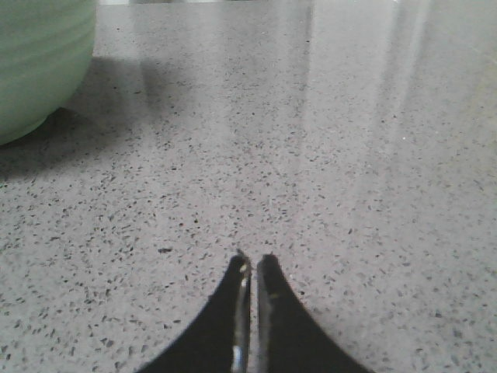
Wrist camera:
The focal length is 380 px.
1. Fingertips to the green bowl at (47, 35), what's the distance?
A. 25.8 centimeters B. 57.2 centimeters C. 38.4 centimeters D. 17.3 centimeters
D.
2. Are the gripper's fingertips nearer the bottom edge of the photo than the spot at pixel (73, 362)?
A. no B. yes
A.
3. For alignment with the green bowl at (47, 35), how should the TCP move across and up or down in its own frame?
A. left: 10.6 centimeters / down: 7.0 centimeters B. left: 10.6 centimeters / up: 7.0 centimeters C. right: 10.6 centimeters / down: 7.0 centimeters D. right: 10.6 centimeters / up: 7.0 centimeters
B.
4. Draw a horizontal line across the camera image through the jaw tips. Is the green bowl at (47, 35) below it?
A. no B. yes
A.
